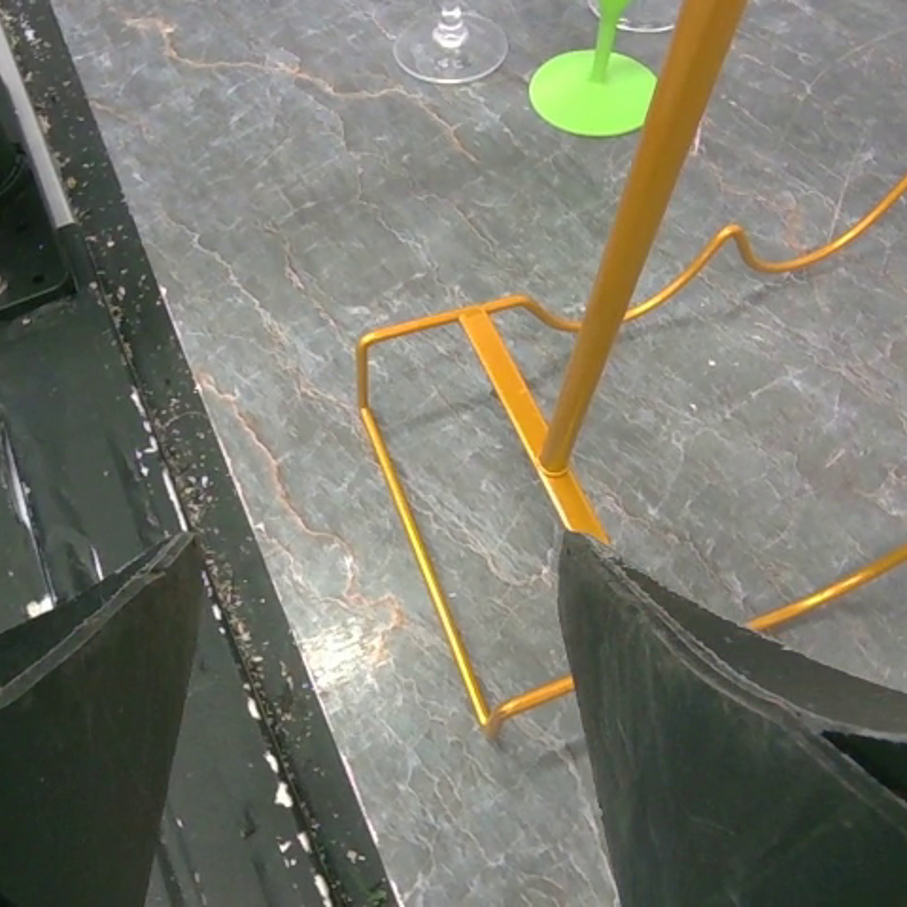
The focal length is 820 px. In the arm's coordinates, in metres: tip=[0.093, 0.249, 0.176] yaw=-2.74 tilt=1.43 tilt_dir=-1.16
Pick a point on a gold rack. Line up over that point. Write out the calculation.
Gold rack: pixel (686, 55)
Where the gripper would land: (408, 745)
Offset right in the picture ≈ 0.056 m
Offset up in the picture ≈ 0.072 m
Picture right, in the arm's axes = (cos(yaw), sin(yaw)) = (cos(-2.74), sin(-2.74)) = (-0.920, -0.391)
Picture up, in the arm's axes = (-sin(yaw), cos(yaw)) = (0.391, -0.920)
Move = offset right × picture right + offset up × picture up = 0.056 × (-0.920, -0.391) + 0.072 × (0.391, -0.920) = (-0.023, -0.088) m
New position = tip + move = (0.093, 0.249) + (-0.023, -0.088) = (0.070, 0.161) m
Length of the move = √((-0.023)² + (-0.088)²) = 0.091 m
Already lined up (within 0.02 m)? 0.091 ≥ 0.02, so no
